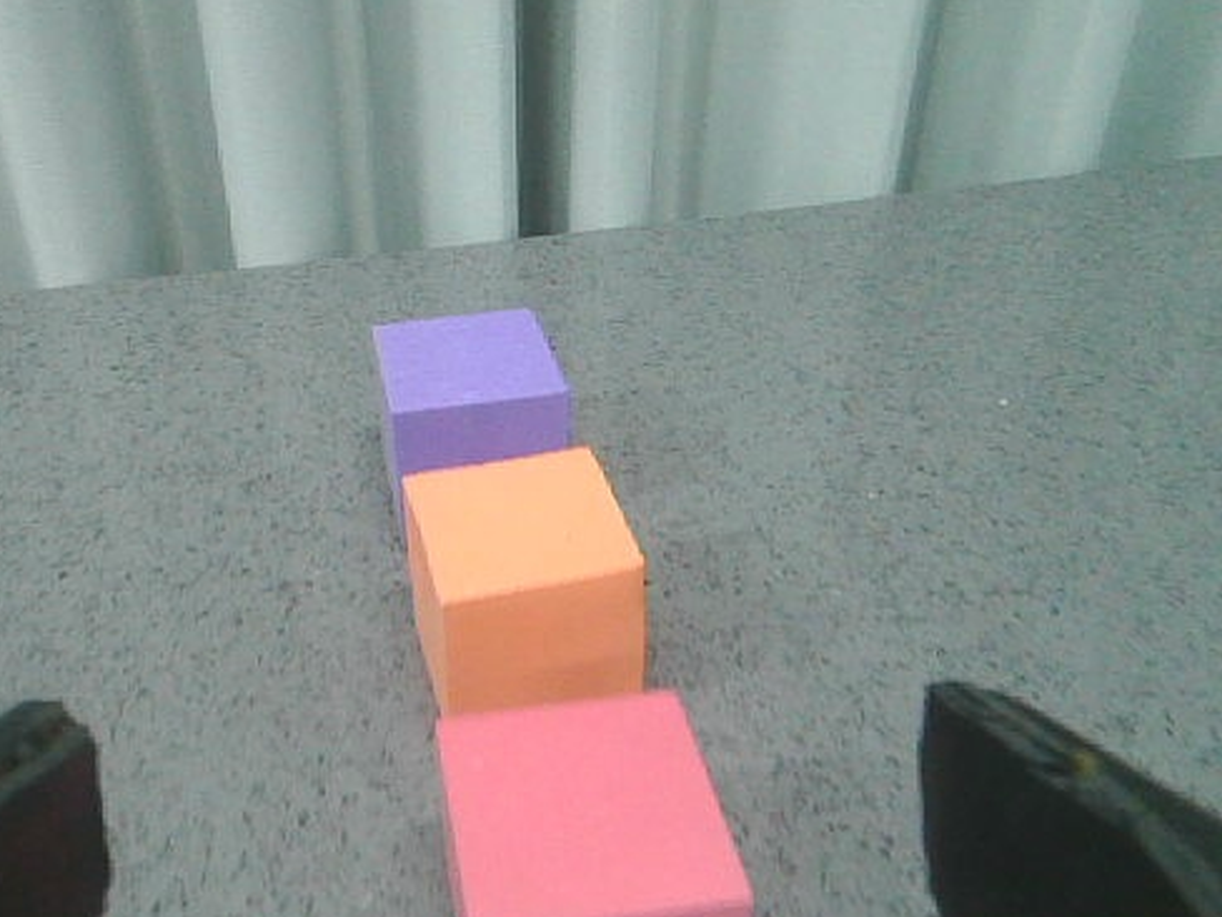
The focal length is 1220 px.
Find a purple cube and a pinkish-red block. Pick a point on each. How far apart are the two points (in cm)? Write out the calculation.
Purple cube: pixel (472, 382), depth ≈ 41.7 cm
Pinkish-red block: pixel (594, 870), depth ≈ 26.0 cm
Difference across the image ≈ 12.2 cm
Depth difference = 41.7 − 26.0 = 15.7 cm
Straight-line distance = √(difference across the image² + depth difference²) = √(12.2² + 15.7²) = 19.9 cm
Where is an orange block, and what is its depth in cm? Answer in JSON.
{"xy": [522, 544], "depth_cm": 34.4}
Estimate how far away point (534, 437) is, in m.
0.422
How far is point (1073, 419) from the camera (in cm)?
49.6
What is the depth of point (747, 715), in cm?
37.4
